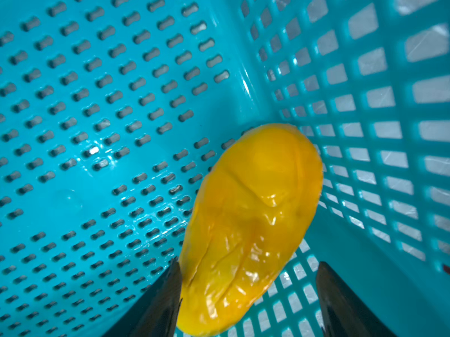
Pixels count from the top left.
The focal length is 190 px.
The teal basket at pixel (102, 117) sits 11.7 cm from the gripper's fingertips.
The distance separating the yellow mango at pixel (248, 227) from the fingertips is 2.5 cm.
